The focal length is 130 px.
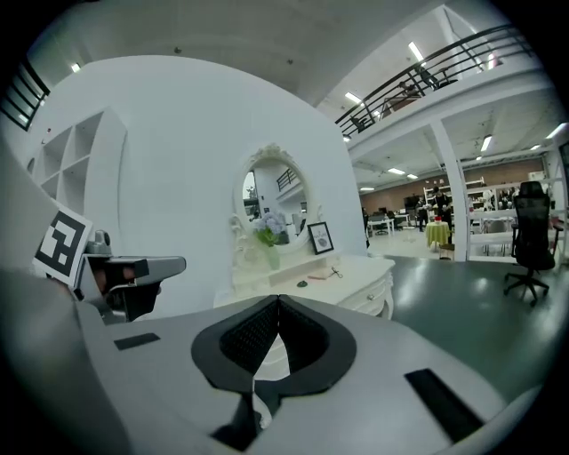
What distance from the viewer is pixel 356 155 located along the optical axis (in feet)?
9.532

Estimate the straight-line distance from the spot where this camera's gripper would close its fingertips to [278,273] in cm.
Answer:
62.9

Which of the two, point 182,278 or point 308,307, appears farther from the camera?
point 182,278

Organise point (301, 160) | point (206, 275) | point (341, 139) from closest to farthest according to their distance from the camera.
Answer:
point (206, 275) → point (301, 160) → point (341, 139)

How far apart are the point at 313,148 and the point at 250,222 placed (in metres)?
0.814

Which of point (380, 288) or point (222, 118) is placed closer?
point (380, 288)

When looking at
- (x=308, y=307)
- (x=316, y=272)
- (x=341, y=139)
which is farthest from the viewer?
(x=341, y=139)

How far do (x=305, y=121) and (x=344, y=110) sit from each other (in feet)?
14.801

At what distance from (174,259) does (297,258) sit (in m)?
0.754

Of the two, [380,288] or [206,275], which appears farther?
[206,275]

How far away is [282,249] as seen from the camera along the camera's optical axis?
2.673 ft

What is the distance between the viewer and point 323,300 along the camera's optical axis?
48.9cm

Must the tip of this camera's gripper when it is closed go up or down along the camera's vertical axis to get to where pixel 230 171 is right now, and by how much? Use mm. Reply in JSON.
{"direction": "up", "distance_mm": 403}

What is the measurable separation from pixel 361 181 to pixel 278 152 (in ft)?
17.604

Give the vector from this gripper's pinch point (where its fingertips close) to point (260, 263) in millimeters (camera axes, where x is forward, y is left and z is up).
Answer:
(663, 125, -147)

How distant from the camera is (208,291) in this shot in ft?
2.179

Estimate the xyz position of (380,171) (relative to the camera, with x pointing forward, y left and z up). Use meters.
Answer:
(3.972, -3.474, 2.084)

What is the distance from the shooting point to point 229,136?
0.735m

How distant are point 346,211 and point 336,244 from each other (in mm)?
328

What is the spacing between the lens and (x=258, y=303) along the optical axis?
0.088 m

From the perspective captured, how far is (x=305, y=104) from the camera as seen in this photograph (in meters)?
1.030

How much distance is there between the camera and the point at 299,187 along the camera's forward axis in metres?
0.948

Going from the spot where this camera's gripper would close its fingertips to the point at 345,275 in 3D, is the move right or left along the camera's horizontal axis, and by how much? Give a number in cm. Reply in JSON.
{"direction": "right", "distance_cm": 34.0}

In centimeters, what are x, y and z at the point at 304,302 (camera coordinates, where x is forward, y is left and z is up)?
(8.7, -1.5, -5.1)

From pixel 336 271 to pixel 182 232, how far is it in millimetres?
888

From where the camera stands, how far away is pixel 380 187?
5.039 meters

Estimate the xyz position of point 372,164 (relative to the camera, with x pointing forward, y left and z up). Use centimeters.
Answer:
(369.9, -293.4, 212.2)
